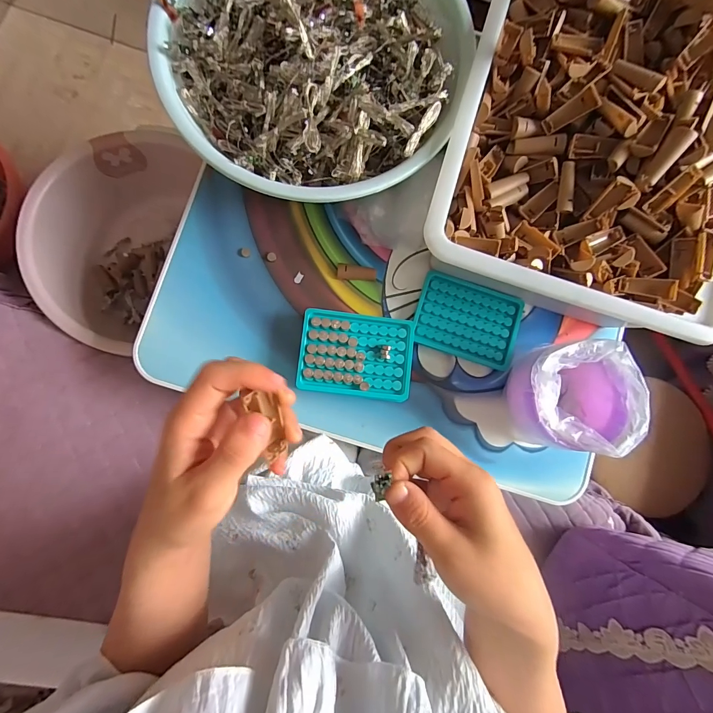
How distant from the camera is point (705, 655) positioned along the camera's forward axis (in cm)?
30.3

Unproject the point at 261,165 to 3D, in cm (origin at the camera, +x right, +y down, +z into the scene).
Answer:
(-10.0, -20.2, 38.2)

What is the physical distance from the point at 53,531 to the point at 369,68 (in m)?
0.673

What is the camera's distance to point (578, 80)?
362 millimetres

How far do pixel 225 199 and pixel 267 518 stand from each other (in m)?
0.386

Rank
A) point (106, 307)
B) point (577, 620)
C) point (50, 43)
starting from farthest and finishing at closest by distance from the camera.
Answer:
point (50, 43)
point (106, 307)
point (577, 620)

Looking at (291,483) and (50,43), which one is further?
(50,43)

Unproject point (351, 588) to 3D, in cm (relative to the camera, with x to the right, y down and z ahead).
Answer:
(-0.5, 21.8, 33.8)

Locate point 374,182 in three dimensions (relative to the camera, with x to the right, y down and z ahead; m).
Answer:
(0.018, -0.177, 0.366)

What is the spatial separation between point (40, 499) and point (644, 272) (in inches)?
29.85

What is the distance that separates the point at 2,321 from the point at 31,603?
37.0 centimetres

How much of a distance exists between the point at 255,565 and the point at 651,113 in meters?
0.588

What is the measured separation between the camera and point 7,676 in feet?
1.384

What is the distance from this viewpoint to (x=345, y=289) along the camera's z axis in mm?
462

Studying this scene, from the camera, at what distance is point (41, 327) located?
504 millimetres

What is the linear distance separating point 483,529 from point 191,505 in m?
0.151

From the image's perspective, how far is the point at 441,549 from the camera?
0.619 ft

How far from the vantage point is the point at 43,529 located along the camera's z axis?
461mm

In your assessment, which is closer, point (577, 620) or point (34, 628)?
point (577, 620)

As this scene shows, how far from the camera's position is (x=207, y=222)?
0.453m

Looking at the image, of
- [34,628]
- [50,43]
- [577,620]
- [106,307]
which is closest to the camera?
[577,620]

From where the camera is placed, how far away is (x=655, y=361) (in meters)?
0.920
